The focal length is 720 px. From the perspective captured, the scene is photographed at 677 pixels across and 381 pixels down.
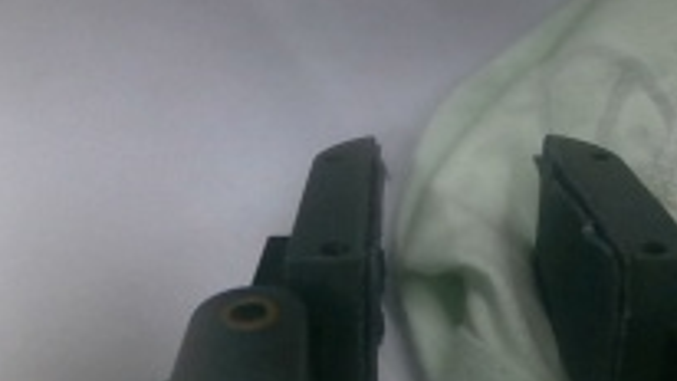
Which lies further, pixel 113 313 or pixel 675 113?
pixel 113 313

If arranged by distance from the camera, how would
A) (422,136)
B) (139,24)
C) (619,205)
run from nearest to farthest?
(619,205)
(422,136)
(139,24)

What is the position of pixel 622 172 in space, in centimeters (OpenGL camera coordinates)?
(3.4, 0.2, -8.3)

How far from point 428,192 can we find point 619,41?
0.038 m

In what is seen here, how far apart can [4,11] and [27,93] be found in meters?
0.021

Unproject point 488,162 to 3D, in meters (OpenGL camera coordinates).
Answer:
(0.021, 0.004, -0.098)

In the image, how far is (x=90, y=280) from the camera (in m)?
0.116

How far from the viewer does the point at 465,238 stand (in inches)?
3.59

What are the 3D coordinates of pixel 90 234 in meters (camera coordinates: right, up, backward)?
(-0.040, -0.007, -0.120)

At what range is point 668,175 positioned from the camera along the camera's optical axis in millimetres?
89

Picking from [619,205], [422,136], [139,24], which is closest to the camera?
[619,205]

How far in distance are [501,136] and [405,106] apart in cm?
2.8

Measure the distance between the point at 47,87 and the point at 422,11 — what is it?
0.070 meters

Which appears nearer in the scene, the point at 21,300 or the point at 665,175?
the point at 665,175

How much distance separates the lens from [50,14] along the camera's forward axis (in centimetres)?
14.0

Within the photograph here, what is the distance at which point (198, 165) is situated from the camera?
0.123 m

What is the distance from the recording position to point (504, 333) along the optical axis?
0.085 meters

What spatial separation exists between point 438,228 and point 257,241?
35 mm

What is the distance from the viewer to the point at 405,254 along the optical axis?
0.092 meters

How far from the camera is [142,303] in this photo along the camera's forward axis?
114mm

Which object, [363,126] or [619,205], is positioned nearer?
[619,205]

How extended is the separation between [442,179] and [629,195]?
2.7 centimetres

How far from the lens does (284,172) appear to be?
4.75 inches
